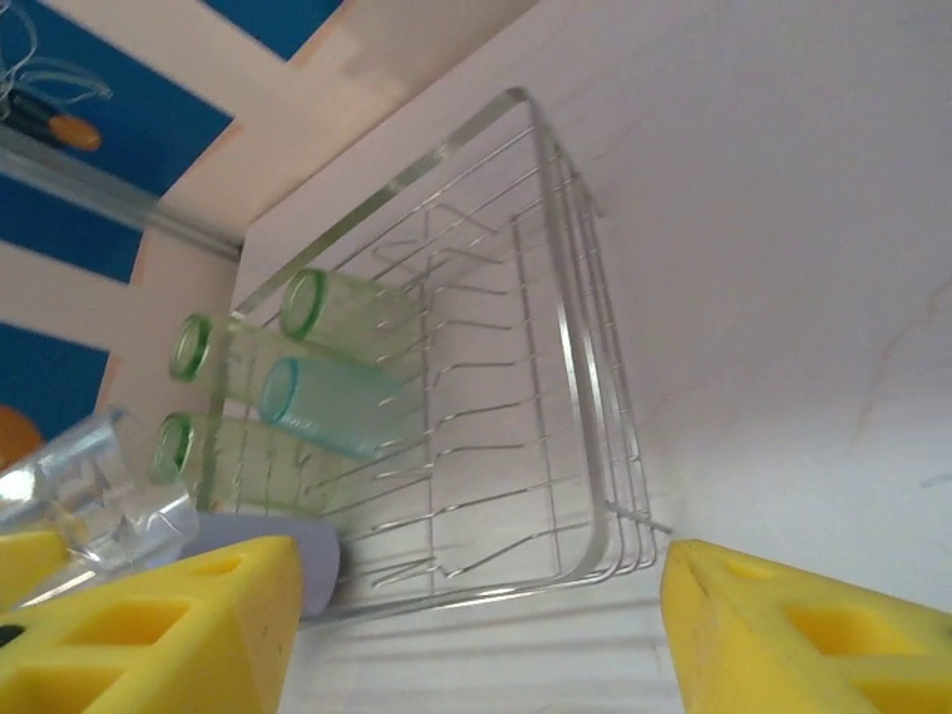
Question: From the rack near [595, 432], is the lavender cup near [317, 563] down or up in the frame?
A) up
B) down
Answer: B)

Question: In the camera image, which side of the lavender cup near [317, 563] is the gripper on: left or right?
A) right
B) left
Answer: A)

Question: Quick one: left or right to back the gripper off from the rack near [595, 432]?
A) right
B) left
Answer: B)

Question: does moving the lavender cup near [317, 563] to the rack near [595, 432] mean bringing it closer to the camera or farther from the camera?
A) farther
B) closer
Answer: B)

